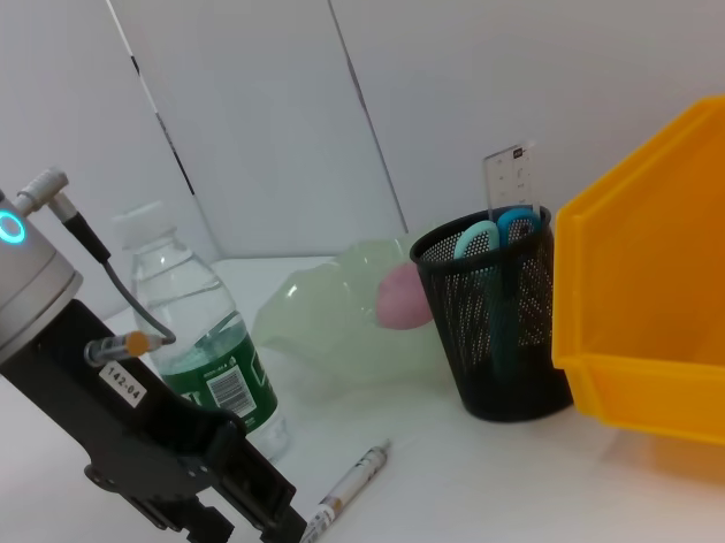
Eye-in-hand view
Q1. I'd like the distance from the camera to the pale green plate at (340, 330). (in inches) Round it. Answer in JSON.
A1. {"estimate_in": 23}

Q2. Need the closer of the point at (619, 312) and the point at (8, 464) to the camera. Answer in JSON.
A2. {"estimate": "point at (619, 312)"}

Q3. Kindly provide the distance between the pale green plate at (340, 330) and the point at (619, 312). (in inches) Round it. Answer in JSON.
A3. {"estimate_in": 11}

Q4. Depth of the point at (440, 21) from the viewer in inches? Round it. Answer in JSON.
A4. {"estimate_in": 24}

Q5. How far back from the lens is the point at (264, 114) in inches? Round it. Answer in JSON.
A5. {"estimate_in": 32}

Q6. Of the point at (256, 323) and the point at (337, 522), which has the smaller depth? Answer in JSON.
A6. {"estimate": "point at (337, 522)"}

